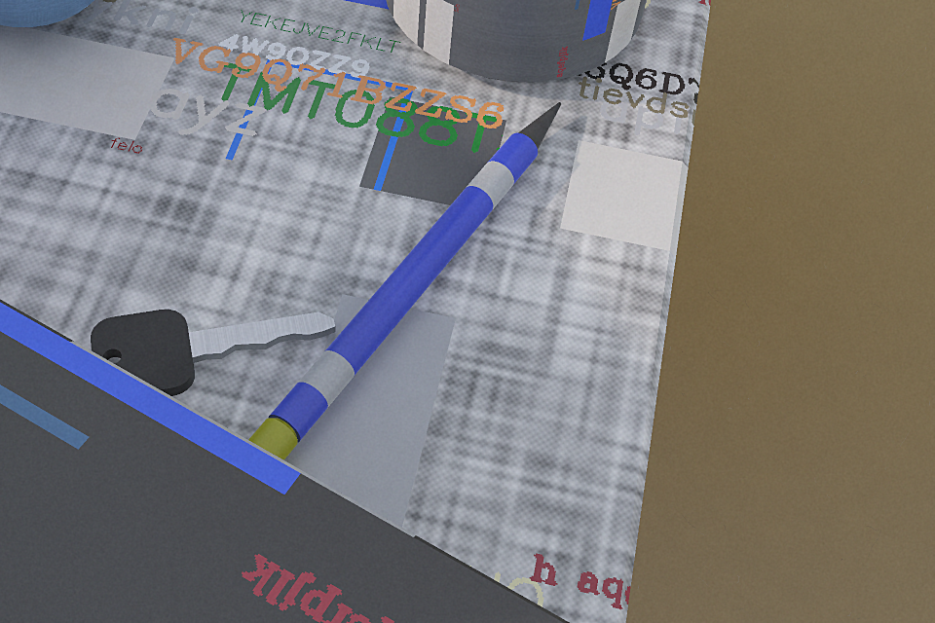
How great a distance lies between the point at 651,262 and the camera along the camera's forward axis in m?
0.32

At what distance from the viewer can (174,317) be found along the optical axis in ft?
0.96

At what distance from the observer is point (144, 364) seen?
0.930 ft

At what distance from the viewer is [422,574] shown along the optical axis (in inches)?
6.97

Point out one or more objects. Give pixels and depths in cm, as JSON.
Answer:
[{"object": "key", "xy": [177, 348], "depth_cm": 28.7}]

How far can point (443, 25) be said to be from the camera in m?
0.33

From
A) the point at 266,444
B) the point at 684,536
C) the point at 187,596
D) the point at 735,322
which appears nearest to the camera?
the point at 187,596

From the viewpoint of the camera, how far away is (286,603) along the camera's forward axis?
6.82 inches

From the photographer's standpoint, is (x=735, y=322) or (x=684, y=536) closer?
(x=684, y=536)

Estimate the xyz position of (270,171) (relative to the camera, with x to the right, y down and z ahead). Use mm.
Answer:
(-50, -35, 323)

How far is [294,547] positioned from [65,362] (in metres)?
0.05

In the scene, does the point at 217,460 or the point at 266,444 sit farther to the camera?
the point at 266,444

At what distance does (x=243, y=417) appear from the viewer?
0.924 feet

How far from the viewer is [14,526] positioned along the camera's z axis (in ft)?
0.58

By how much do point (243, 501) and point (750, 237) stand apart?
98.9 cm

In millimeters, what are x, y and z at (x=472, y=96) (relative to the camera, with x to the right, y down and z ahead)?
(1, -58, 344)

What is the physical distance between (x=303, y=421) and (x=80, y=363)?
86mm
